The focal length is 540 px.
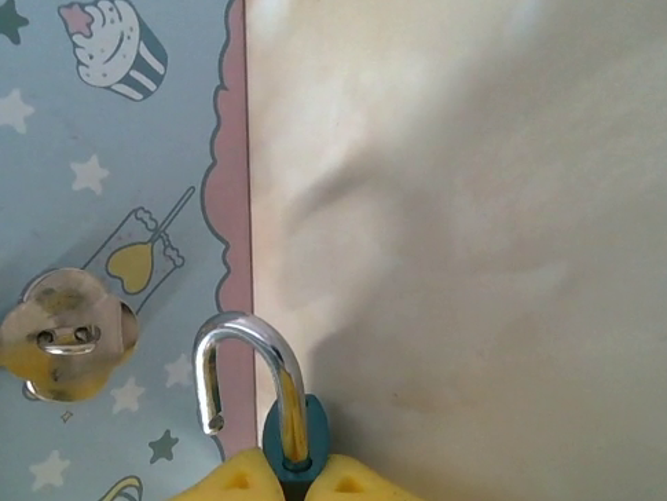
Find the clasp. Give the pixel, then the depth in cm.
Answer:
[68, 332], 8.5 cm

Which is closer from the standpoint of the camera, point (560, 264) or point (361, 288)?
point (560, 264)

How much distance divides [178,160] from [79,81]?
0.070 ft

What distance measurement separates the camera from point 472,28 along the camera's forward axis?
0.079 metres

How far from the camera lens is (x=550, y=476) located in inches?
2.92

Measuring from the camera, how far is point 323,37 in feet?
0.325

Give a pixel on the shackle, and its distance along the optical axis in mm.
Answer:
(250,331), 84 mm

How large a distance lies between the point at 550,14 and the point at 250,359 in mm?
83

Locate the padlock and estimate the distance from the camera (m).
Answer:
(299, 432), 0.083 m

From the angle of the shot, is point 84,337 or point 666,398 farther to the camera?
point 84,337

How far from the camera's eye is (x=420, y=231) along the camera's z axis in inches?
3.43

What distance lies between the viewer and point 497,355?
7.9 cm

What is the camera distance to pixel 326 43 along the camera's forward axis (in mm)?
99

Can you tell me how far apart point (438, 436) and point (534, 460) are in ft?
0.052

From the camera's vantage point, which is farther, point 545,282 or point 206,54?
point 206,54

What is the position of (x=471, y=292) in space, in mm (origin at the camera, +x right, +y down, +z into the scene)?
(20, 6, 81)

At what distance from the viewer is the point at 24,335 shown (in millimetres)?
81

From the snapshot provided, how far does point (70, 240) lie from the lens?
0.292 feet

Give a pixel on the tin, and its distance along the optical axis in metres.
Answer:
(74, 154), 0.089 metres

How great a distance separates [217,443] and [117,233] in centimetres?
5.0

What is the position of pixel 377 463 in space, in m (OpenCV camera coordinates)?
(0.008, 0.038, 0.096)
